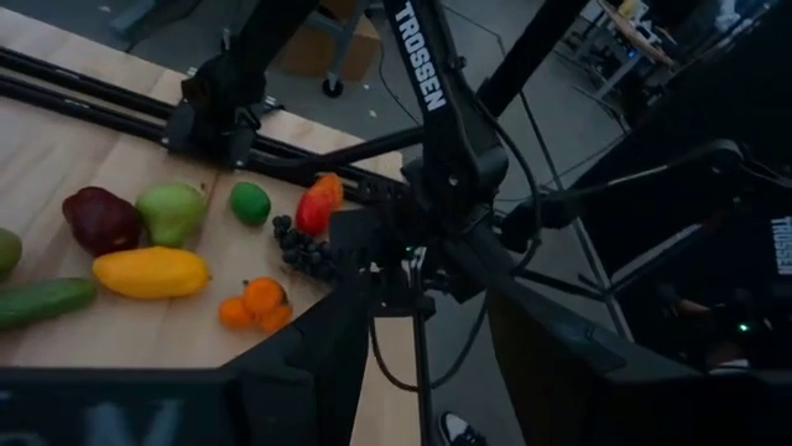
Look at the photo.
To grasp the green lime @ (249,198), the gripper must open about 6 centimetres.
From the camera's viewpoint, the farther of the cucumber @ (40,301) and the green lime @ (249,198) is the green lime.
The Euclidean distance from the cucumber @ (40,301) to the green lime @ (249,198) measures 25 centimetres.
